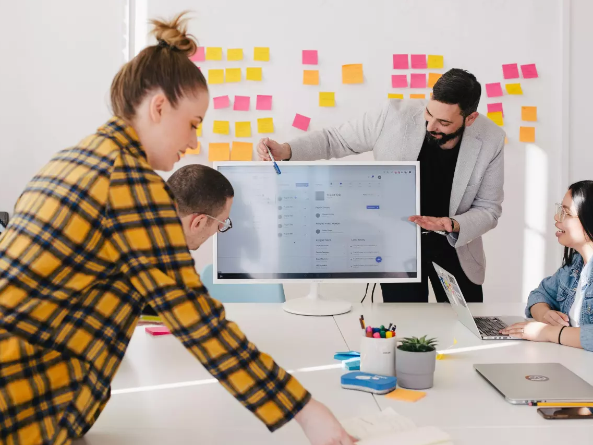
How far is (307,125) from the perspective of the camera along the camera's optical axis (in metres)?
3.27

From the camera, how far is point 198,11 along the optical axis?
3.25 metres

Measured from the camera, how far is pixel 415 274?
200 cm

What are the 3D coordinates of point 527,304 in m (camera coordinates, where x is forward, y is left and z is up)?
(2.09, -0.78, -0.28)

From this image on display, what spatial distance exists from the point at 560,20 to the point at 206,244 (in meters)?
2.26

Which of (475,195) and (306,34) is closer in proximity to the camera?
(475,195)

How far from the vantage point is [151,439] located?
40.9 inches

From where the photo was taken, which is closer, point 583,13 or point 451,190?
point 451,190

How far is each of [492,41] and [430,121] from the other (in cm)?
132

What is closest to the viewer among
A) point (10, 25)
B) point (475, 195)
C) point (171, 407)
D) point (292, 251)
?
point (171, 407)

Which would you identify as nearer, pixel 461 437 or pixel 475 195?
pixel 461 437

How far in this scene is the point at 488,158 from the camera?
234 centimetres

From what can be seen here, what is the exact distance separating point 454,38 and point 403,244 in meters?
1.75

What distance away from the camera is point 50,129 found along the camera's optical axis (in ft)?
10.8

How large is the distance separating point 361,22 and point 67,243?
273 centimetres

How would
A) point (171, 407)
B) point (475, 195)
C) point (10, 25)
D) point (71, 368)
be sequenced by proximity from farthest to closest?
1. point (10, 25)
2. point (475, 195)
3. point (171, 407)
4. point (71, 368)

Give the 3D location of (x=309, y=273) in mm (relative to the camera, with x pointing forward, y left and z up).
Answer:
(2015, -43, -165)

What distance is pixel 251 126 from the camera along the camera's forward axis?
329cm

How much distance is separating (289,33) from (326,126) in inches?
20.9

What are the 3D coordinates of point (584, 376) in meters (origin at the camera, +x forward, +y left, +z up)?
(1.37, -0.64, -0.34)

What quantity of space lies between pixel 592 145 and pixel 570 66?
446 millimetres

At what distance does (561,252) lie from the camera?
133 inches

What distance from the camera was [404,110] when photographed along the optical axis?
7.94ft
